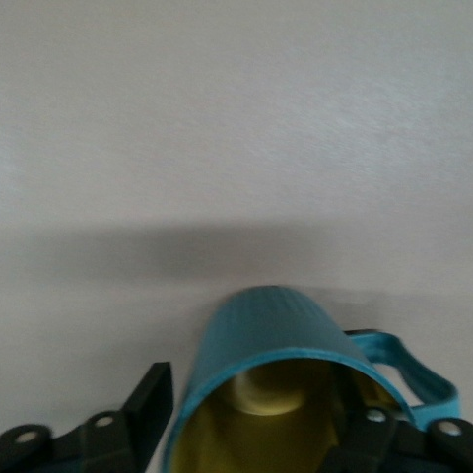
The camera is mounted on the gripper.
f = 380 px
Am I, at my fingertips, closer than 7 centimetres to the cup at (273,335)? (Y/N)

Y

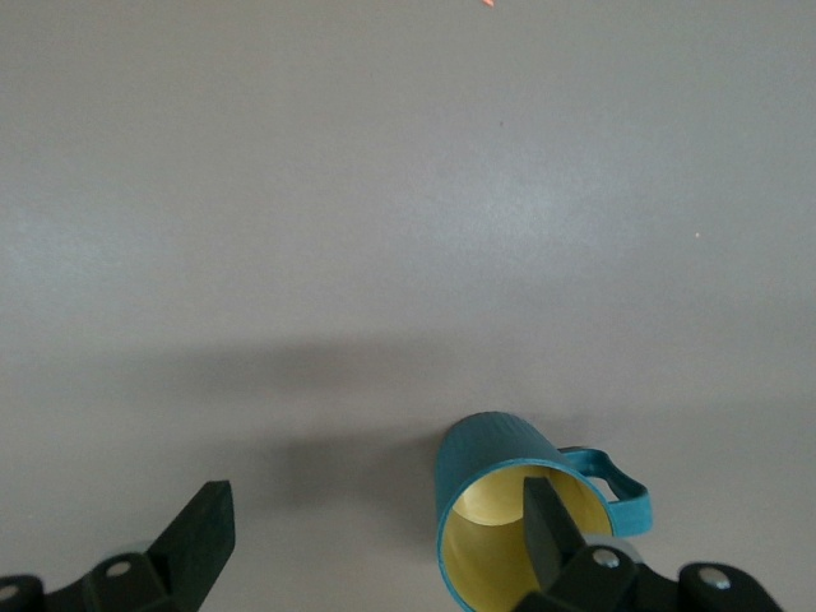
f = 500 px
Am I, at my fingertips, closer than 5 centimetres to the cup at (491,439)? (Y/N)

N

